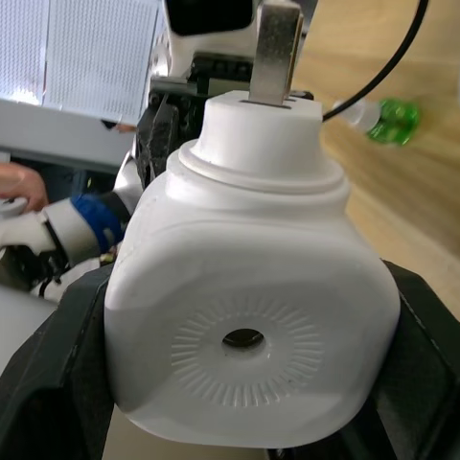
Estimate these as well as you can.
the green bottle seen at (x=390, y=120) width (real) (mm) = 40
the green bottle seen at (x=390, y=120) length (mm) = 70
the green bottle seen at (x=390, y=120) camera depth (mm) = 355
